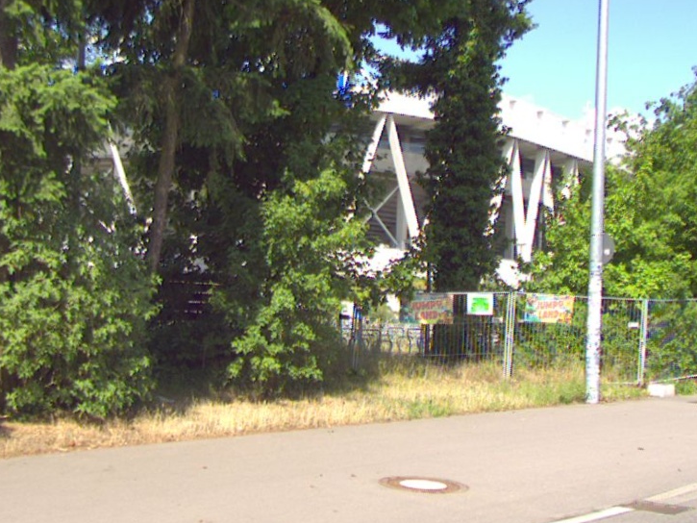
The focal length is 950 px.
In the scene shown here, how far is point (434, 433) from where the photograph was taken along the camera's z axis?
514 inches

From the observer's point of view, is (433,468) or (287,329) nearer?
(433,468)

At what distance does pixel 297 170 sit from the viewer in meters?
15.3

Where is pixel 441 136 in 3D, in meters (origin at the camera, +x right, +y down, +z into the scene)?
(2.11, -2.83, 23.56)

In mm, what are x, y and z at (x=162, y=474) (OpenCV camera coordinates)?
(-1778, 1963, 8906)

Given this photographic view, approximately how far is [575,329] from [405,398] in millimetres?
8764

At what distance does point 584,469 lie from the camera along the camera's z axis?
1051 centimetres

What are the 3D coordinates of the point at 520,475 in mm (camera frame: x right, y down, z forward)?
(1724, 2110, 10031)

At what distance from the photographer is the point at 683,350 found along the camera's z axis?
23.5m

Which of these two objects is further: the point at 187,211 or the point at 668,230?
the point at 668,230

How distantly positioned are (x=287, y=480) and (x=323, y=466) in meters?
0.89

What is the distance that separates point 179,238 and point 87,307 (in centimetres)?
737

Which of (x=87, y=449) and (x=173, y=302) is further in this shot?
(x=173, y=302)

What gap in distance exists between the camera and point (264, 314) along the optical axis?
14.4m

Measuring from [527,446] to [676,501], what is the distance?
2.99m

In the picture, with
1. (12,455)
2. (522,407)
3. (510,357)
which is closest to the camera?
(12,455)

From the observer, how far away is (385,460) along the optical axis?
10568 mm

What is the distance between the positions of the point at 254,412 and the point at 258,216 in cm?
370

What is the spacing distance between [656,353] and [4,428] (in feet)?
55.3

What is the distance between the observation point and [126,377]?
44.9 ft

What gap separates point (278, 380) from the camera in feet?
49.4

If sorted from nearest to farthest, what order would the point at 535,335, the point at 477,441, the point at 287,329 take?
1. the point at 477,441
2. the point at 287,329
3. the point at 535,335

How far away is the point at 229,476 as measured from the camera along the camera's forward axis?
895cm
